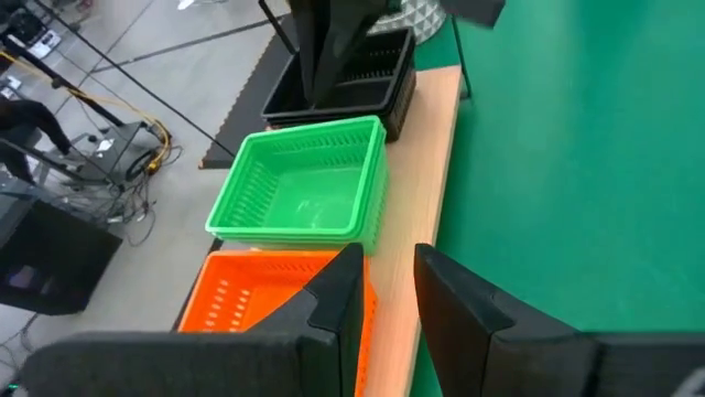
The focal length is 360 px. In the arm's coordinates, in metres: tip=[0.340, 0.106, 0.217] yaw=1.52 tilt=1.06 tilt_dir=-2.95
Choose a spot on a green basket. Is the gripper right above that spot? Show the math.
Green basket: at (302, 194)
Going straight down, the gripper lands at: (487, 390)
Offset right in the image ≈ -0.143 m
Offset up in the image ≈ 0.190 m
Image right, in the arm's axes = (cos(yaw), sin(yaw)) = (cos(1.52), sin(1.52)) = (0.051, 0.999)
Image up, in the arm's axes = (-sin(yaw), cos(yaw)) = (-0.999, 0.051)
Move = offset right × image right + offset up × image up = -0.143 × (0.051, 0.999) + 0.190 × (-0.999, 0.051) = (-0.197, -0.133) m
Target = tip + move = (0.340, 0.106) + (-0.197, -0.133) = (0.143, -0.027) m
Distance to move = √((-0.197)² + (-0.133)²) = 0.238 m
Lined up (within 0.02 m)? 0.238 ≥ 0.02, so no
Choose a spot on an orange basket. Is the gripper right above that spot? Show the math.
Orange basket: at (248, 281)
Going straight down, the gripper lands at: (487, 390)
Offset right in the image ≈ -0.186 m
Offset up in the image ≈ 0.093 m
Image right, in the arm's axes = (cos(yaw), sin(yaw)) = (cos(1.52), sin(1.52)) = (0.051, 0.999)
Image up, in the arm's axes = (-sin(yaw), cos(yaw)) = (-0.999, 0.051)
Move = offset right × image right + offset up × image up = -0.186 × (0.051, 0.999) + 0.093 × (-0.999, 0.051) = (-0.102, -0.181) m
Target = tip + move = (0.340, 0.106) + (-0.102, -0.181) = (0.238, -0.075) m
Distance to move = √((-0.102)² + (-0.181)²) = 0.208 m
Lined up (within 0.02 m)? 0.208 ≥ 0.02, so no
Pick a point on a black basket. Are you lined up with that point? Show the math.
Black basket: at (372, 89)
Going straight down, the gripper lands at: (487, 390)
Offset right in the image ≈ -0.053 m
Offset up in the image ≈ 0.308 m
Image right, in the arm's axes = (cos(yaw), sin(yaw)) = (cos(1.52), sin(1.52)) = (0.051, 0.999)
Image up, in the arm's axes = (-sin(yaw), cos(yaw)) = (-0.999, 0.051)
Move = offset right × image right + offset up × image up = -0.053 × (0.051, 0.999) + 0.308 × (-0.999, 0.051) = (-0.310, -0.037) m
Target = tip + move = (0.340, 0.106) + (-0.310, -0.037) = (0.030, 0.069) m
Distance to move = √((-0.310)² + (-0.037)²) = 0.312 m
Lined up (within 0.02 m)? 0.312 ≥ 0.02, so no
